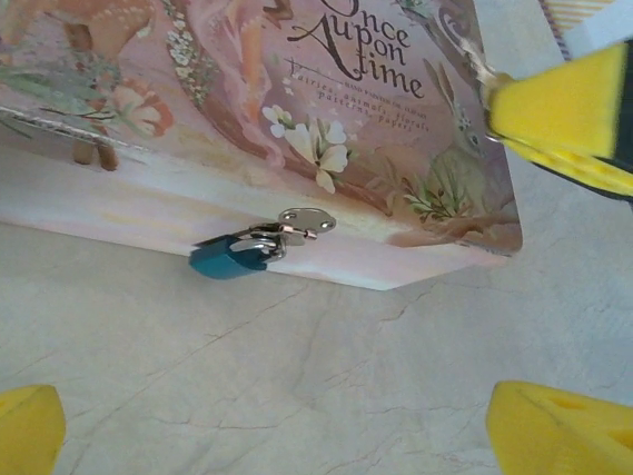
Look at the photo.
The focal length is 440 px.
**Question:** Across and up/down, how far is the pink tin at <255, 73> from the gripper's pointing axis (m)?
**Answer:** left 0.006 meters and up 0.058 meters

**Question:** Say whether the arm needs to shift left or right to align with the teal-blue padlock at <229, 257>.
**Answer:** left

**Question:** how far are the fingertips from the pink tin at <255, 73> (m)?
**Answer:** 0.111 meters

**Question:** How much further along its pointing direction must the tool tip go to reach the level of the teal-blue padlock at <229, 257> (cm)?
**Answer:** 8.6 centimeters

